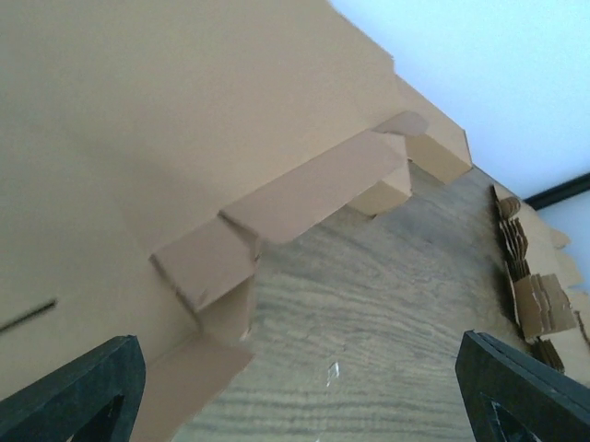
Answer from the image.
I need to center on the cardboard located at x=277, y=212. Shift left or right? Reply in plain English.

left

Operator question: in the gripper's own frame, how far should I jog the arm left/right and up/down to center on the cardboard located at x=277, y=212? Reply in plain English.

You'd move 1.7 centimetres left and 3.7 centimetres down.

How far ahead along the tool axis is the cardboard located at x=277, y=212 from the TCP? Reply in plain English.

That'd be 18.5 centimetres.

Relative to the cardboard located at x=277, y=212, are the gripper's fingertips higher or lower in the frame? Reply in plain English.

The gripper's fingertips are lower in the frame.

